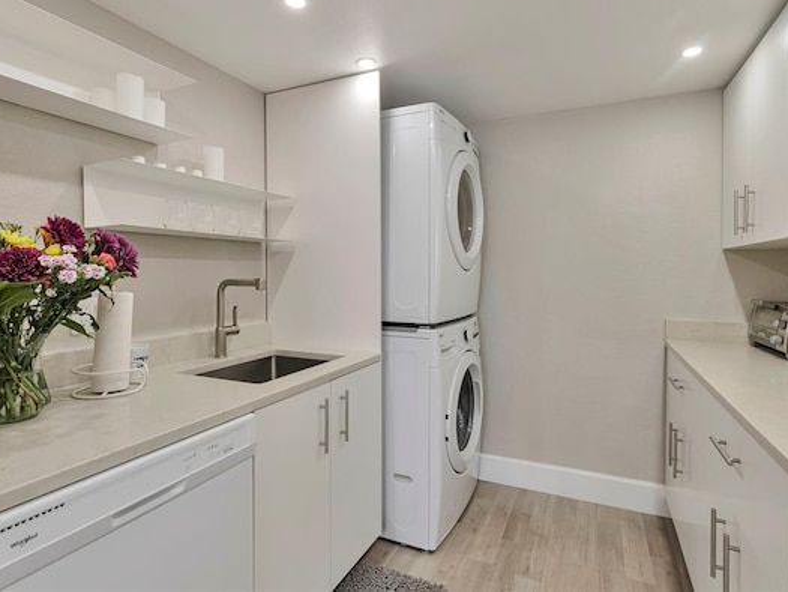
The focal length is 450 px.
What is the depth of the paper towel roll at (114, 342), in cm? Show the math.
Opposite edges: (115, 291), (109, 392)
True span ≈ 30.6 cm
Span in the image = √((115 - 109)² + (392 - 291)²) = 101 px
Depth = focal length × true span / span in the image = 450 × 30.6 / 101 = 136.3 cm
